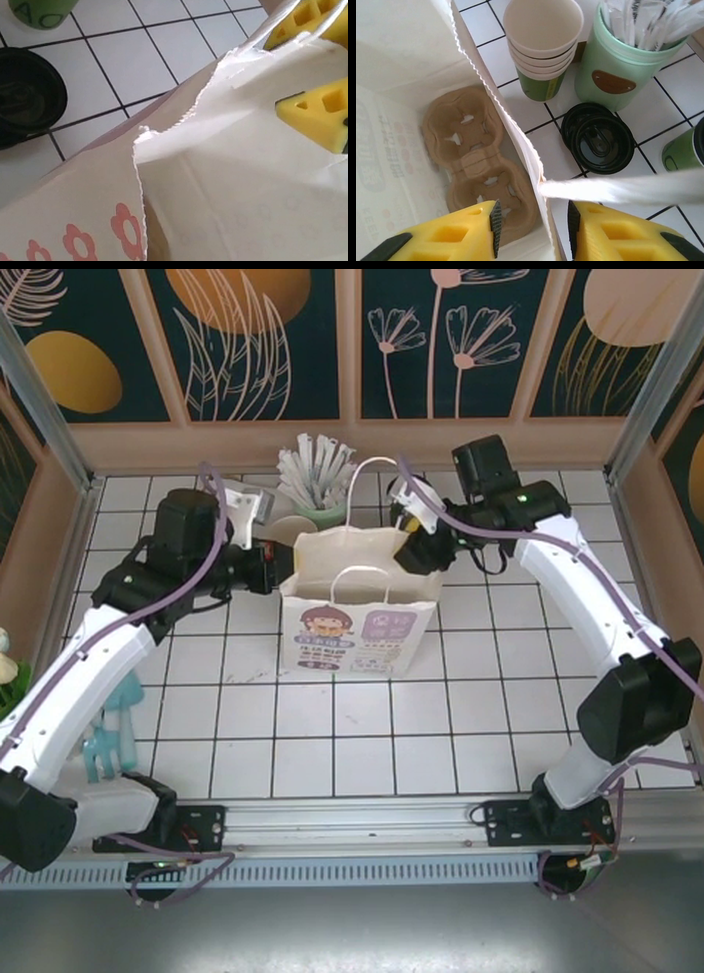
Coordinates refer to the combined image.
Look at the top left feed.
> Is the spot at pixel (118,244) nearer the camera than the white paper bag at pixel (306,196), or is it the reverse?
the spot at pixel (118,244)
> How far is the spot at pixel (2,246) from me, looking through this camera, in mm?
about 151 mm
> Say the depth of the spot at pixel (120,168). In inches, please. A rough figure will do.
about 4 in
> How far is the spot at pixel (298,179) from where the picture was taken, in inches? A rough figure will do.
about 10 in
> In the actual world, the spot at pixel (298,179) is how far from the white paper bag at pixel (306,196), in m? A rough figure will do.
about 0.01 m
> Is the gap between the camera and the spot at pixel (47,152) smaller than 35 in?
yes
